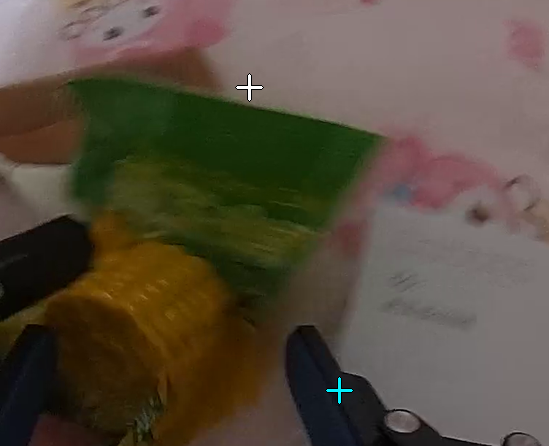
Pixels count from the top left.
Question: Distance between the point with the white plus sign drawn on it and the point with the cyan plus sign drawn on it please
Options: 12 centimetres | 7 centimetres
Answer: 12 centimetres

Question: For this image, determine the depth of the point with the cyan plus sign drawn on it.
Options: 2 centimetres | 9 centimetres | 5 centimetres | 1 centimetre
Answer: 9 centimetres

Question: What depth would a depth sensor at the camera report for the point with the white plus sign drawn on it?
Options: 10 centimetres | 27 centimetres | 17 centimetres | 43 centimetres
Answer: 17 centimetres

